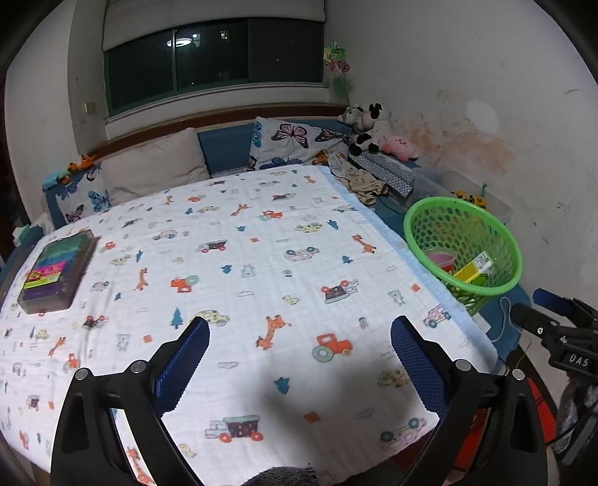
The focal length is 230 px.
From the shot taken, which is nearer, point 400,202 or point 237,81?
point 400,202

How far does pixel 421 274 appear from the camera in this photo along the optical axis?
0.32m

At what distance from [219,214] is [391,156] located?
1.12 meters

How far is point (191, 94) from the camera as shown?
1.42m

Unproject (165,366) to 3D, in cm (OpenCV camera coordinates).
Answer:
(-4.8, 4.0, 6.5)

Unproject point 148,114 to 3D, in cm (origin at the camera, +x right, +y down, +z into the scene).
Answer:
(-124.7, -116.3, 135.2)

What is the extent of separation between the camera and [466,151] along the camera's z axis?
808mm

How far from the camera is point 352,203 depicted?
489 millimetres

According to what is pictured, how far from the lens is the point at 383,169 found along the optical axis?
1163 millimetres

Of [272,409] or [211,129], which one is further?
[211,129]

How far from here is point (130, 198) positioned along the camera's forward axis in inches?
37.09

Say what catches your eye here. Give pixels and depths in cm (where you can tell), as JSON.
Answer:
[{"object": "dark box", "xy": [56, 269]}, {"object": "patterned blanket", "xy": [261, 262], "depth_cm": 34.2}]

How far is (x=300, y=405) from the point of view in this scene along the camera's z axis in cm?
18.8

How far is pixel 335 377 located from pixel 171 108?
2.09 metres

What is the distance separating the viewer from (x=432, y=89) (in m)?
0.83

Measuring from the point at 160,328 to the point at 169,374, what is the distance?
0.23 metres

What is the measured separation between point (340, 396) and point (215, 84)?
223.1 centimetres

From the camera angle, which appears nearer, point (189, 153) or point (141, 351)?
point (141, 351)
